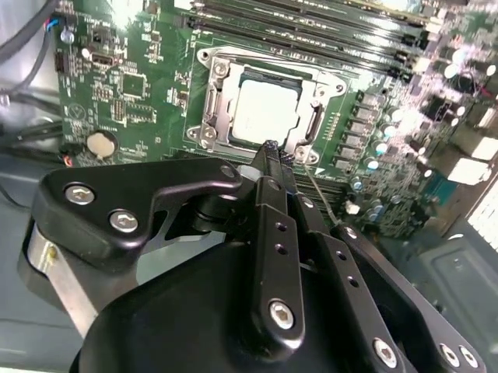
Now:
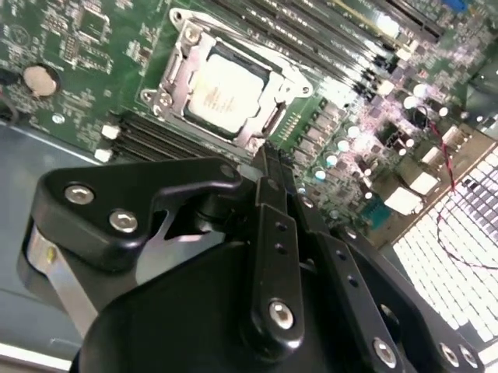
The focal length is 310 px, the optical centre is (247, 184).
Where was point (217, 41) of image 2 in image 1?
[245, 67]
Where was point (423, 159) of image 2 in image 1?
[480, 124]
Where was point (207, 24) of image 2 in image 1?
[232, 55]
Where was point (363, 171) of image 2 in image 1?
[417, 150]
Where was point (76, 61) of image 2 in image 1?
[126, 120]
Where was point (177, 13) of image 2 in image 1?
[204, 53]
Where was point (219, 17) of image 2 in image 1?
[241, 45]
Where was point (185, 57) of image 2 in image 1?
[219, 90]
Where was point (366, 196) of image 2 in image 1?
[426, 174]
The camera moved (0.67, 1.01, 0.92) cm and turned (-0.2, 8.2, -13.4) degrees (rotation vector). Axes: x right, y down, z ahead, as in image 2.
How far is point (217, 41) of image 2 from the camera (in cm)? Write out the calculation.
Match in image 1: (245, 67)
Lens distortion: small
With the camera's turn undone = (245, 67) rotated by (0.2, -8.2, 13.4) degrees = (228, 63)
Shift in y = 63 - 41 = 22 px
Pixels from centre = 63 - 184 = -121 px
Depth = (focal length * move down - pixels from centre * move ahead) / shift = (310 * 1.01 - (-121) * 0.92) / 22 = (313.1 - (-111.32)) / 22 = 424.42 / 22 = 19.3 cm
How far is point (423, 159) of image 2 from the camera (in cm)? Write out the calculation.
Match in image 1: (480, 124)
Lens distortion: small
With the camera's turn undone = (480, 124) rotated by (0.2, -8.2, 13.4) degrees = (424, 174)
Shift in y = 174 - 159 = 15 px
Pixels from centre = 174 - 184 = -10 px
Depth = (focal length * move down - pixels from centre * move ahead) / shift = (310 * 1.01 - (-10) * 0.92) / 15 = (313.1 - (-9.2)) / 15 = 322.3 / 15 = 21.5 cm
